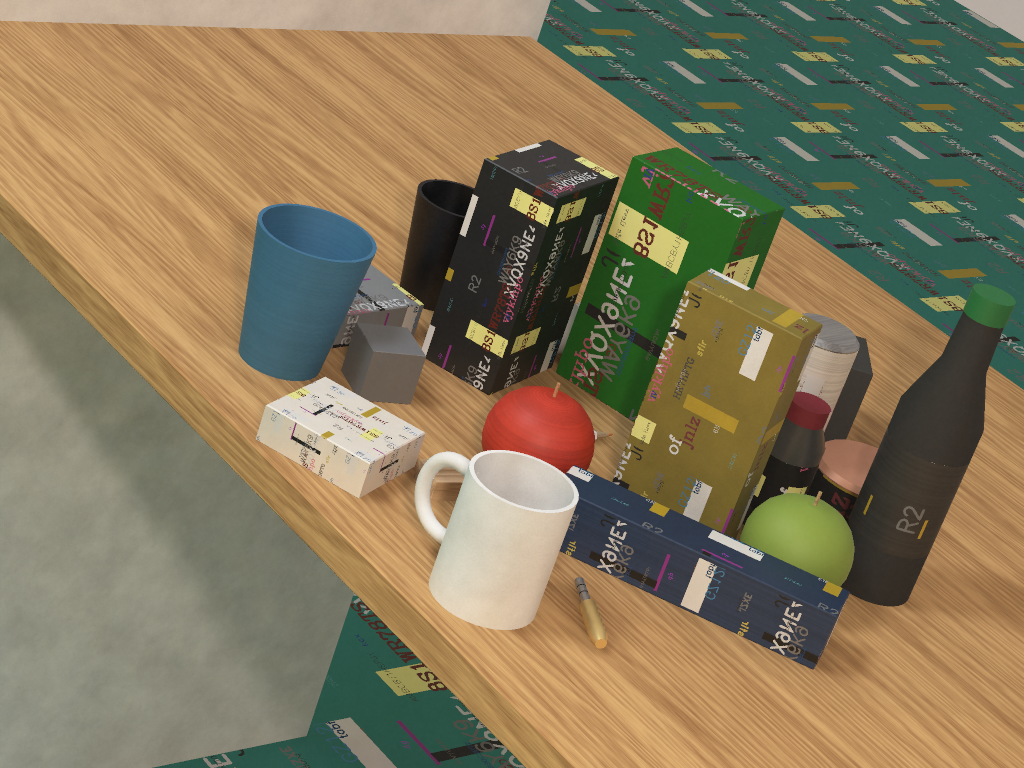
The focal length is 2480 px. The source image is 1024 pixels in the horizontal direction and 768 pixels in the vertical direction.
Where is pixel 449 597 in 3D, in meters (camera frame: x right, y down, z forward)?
(-0.038, 0.132, 1.529)

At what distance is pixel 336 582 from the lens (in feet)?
9.361

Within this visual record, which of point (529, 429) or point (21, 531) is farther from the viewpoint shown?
point (21, 531)

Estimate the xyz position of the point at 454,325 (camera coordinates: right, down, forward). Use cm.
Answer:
(-4.2, -4.3, 181.1)

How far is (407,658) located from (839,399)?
4.596ft

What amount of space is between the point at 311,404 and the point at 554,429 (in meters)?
0.163

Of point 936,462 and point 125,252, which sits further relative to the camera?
point 125,252

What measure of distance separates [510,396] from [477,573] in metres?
0.198

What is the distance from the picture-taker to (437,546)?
5.239 feet

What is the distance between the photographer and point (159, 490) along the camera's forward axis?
259.4 centimetres

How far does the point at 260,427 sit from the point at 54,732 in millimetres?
1157

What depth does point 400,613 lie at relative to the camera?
1.538 meters

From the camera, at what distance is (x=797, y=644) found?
1603 millimetres

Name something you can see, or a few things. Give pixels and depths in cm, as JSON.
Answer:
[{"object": "box", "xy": [716, 401], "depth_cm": 166.2}]

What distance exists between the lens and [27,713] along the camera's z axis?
2651mm

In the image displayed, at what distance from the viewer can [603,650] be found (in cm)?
154.7

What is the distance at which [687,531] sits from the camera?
1.626m

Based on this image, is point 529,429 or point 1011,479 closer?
point 529,429
